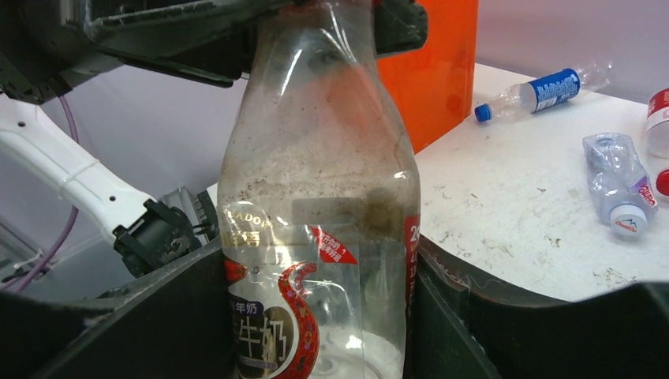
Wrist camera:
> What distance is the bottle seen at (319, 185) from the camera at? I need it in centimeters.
8.9 centimeters
